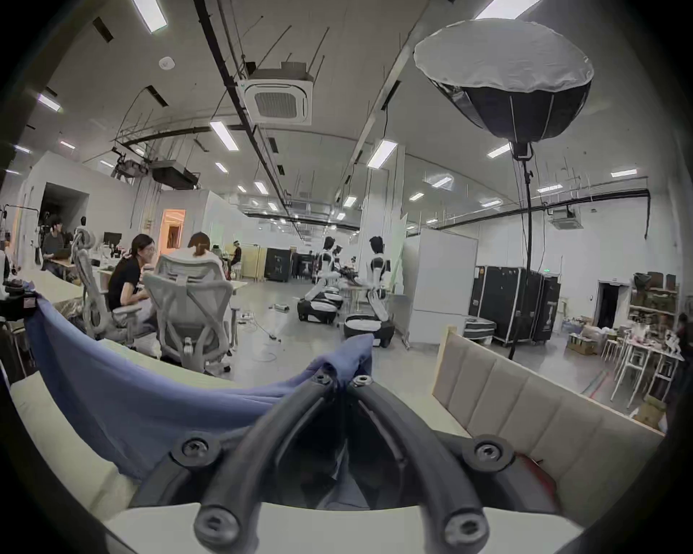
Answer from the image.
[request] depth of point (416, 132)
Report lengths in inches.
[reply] 172.4 in from the camera.
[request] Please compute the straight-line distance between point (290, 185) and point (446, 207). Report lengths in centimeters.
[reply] I get 644.2 cm.
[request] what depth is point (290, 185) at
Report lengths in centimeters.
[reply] Around 765.4 cm.
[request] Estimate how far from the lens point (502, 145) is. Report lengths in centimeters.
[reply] 368.2 cm or so.
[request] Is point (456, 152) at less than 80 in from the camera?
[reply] No.
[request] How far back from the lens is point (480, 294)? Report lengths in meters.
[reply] 3.726 m or so.
